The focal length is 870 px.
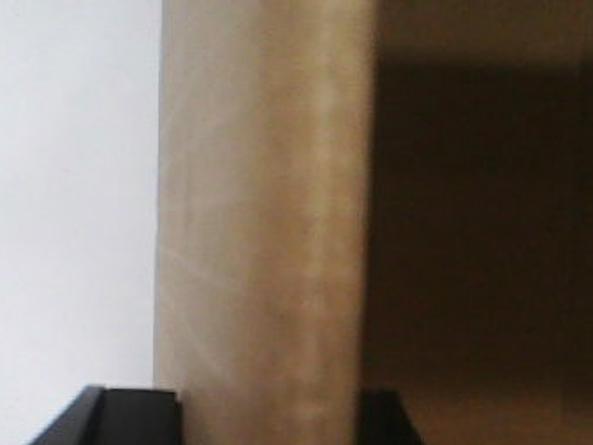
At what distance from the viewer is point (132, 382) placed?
0.335 m

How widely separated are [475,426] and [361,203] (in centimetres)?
30.4

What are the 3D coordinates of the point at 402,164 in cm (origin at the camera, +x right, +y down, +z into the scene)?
(4.1, -2.2, 34.4)

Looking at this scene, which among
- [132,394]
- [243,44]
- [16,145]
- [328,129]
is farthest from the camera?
[16,145]

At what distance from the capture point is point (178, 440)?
102 millimetres

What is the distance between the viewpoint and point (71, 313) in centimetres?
33.2

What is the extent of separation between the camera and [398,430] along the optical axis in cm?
10.5

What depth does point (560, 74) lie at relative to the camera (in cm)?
35.1

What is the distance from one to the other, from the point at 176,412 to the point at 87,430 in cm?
1.3

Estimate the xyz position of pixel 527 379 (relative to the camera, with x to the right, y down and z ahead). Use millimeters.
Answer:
(91, 62, 352)

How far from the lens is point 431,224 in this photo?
1.132 feet

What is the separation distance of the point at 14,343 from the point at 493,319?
187mm

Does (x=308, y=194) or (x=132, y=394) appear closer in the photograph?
(x=308, y=194)

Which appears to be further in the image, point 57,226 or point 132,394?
point 57,226

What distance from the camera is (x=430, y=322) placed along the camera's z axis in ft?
1.137

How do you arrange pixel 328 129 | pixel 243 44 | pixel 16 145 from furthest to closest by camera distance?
pixel 16 145, pixel 243 44, pixel 328 129

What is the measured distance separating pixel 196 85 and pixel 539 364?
0.846 feet

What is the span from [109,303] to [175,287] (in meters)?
0.184

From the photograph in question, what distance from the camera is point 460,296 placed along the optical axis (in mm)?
348

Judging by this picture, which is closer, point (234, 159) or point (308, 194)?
point (308, 194)

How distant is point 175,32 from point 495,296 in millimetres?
202

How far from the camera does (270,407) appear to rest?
0.071 meters

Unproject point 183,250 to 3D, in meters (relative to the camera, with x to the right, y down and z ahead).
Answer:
(-0.019, 0.005, 0.143)
